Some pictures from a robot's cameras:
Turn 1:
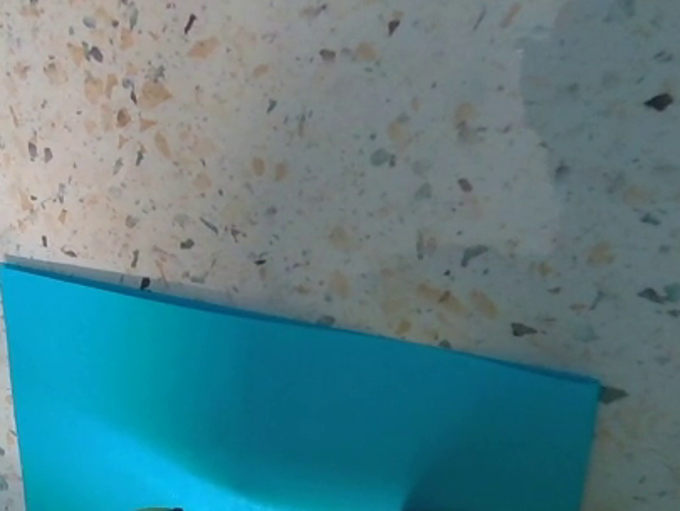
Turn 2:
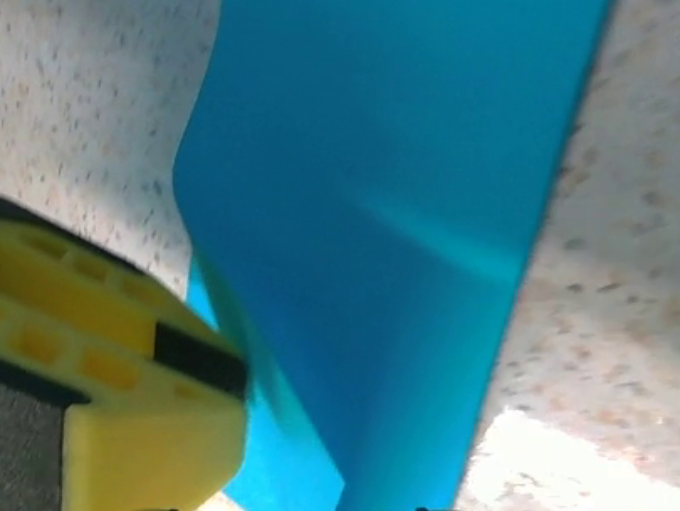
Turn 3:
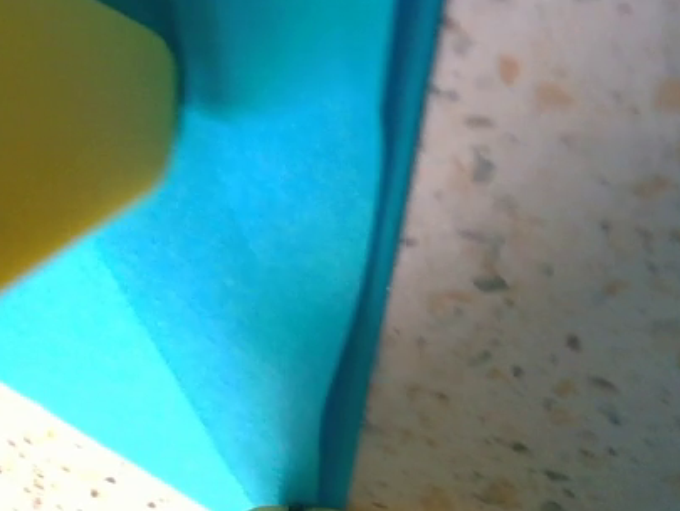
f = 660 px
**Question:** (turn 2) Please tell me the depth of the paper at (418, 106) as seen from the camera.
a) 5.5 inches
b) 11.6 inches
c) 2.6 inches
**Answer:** a

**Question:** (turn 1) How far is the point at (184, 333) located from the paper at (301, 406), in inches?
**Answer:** 0.8 inches

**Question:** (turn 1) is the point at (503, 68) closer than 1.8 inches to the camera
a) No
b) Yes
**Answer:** a

